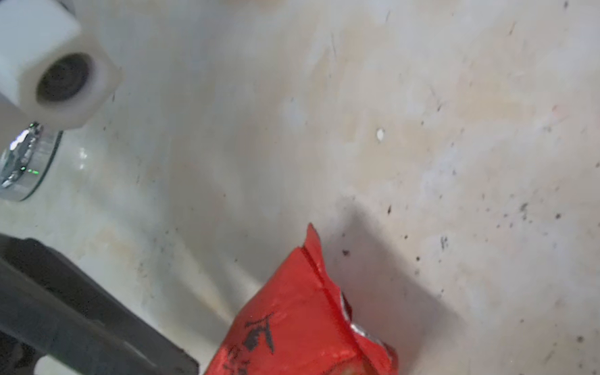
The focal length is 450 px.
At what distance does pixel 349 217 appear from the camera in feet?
0.523

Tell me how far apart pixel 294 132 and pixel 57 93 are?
0.242ft

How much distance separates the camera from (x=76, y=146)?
1.126 ft

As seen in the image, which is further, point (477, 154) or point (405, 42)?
point (405, 42)

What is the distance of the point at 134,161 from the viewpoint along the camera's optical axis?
0.283m

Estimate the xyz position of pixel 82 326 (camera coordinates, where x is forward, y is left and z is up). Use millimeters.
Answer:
(137, 56, -36)

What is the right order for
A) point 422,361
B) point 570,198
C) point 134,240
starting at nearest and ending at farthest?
point 570,198 → point 422,361 → point 134,240

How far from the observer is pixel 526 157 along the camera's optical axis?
116 millimetres

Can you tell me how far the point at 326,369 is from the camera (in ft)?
0.410

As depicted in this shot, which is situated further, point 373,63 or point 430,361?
point 373,63

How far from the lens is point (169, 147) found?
25.9 cm

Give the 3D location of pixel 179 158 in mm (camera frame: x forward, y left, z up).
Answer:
(250, 55, 11)

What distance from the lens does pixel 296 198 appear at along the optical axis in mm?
181

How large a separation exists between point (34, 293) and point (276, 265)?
7.4 centimetres

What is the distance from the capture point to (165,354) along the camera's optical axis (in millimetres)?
145

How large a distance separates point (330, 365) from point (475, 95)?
0.085 m

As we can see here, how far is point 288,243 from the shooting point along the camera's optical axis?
18.0cm

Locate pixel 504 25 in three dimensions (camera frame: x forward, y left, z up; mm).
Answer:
(130, -60, 44)

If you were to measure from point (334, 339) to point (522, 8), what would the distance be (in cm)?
10.4

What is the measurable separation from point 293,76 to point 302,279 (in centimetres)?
8.5

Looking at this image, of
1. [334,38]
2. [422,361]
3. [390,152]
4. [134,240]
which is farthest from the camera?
[134,240]

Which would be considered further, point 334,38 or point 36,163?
point 36,163

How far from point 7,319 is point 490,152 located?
13.2 cm
